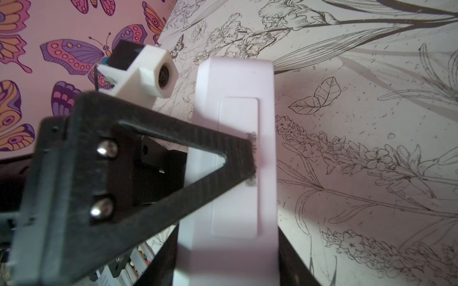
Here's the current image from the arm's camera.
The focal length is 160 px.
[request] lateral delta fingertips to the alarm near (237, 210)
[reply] Right by 0.5cm.
